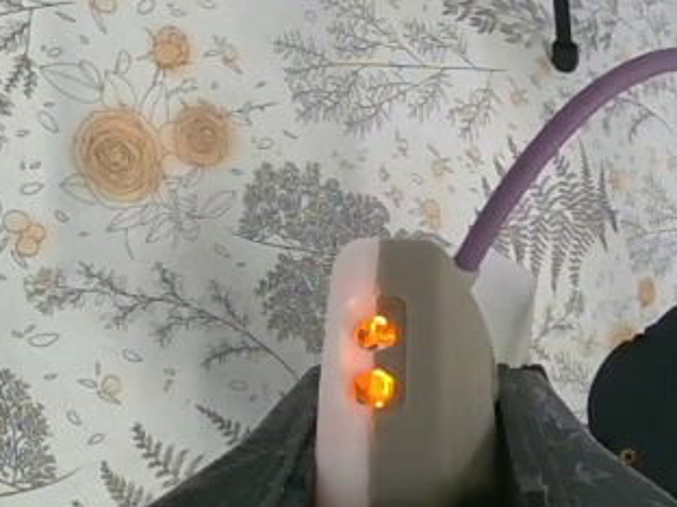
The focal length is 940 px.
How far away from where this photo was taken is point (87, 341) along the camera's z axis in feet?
1.228

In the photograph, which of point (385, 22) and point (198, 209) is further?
point (385, 22)

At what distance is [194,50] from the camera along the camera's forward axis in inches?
16.61

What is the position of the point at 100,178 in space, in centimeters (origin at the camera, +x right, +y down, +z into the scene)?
(-9.4, -3.0, 38.7)

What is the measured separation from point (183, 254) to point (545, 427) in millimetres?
309

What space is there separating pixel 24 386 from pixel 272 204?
13.8cm

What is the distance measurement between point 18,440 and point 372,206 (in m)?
0.205

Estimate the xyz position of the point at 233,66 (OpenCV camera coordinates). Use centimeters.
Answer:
(-4.6, -8.5, 43.4)

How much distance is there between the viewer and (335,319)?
0.114 meters

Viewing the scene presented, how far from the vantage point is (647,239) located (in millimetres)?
637

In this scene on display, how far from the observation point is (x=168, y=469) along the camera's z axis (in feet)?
1.274

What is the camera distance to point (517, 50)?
569 mm

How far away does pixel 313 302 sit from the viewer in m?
0.446

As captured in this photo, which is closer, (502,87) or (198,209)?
(198,209)

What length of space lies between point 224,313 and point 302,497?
0.324 m

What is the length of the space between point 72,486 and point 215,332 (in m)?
0.086

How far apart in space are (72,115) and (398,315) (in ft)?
0.978

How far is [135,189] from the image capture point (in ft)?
1.300

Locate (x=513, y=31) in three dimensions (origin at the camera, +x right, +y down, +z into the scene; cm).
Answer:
(10.9, -13.7, 56.9)

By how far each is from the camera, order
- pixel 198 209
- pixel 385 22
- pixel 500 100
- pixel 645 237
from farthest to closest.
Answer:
1. pixel 645 237
2. pixel 500 100
3. pixel 385 22
4. pixel 198 209

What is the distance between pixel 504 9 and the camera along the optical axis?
1.856 ft

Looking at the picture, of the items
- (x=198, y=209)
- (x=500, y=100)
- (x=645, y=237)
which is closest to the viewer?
(x=198, y=209)
